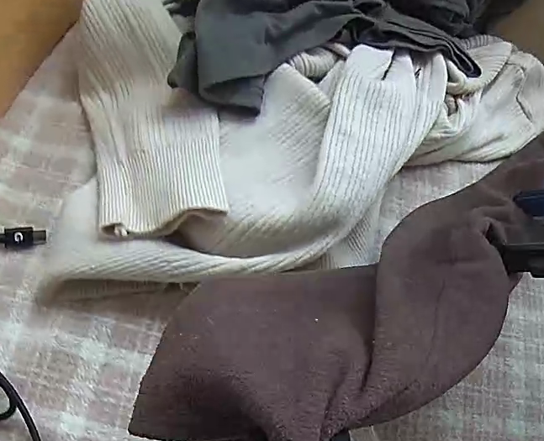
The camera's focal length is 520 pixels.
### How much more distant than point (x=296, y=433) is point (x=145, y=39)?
20.2cm behind.

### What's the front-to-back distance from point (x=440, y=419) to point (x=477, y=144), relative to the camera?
By about 11.0cm.

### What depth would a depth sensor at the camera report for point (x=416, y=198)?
Point (x=416, y=198) sits about 32.7cm away.

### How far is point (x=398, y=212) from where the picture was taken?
31.7cm from the camera.

